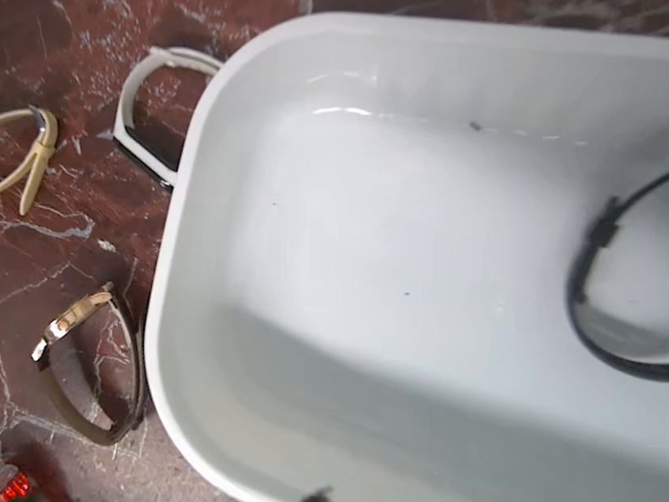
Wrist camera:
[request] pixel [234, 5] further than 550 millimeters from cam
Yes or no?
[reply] no
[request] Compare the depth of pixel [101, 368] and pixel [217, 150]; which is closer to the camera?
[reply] pixel [217, 150]
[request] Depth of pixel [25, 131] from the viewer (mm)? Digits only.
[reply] 273
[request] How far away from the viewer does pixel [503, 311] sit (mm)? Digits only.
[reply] 252
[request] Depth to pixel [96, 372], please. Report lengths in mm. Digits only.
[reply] 270
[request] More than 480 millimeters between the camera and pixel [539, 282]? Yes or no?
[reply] no
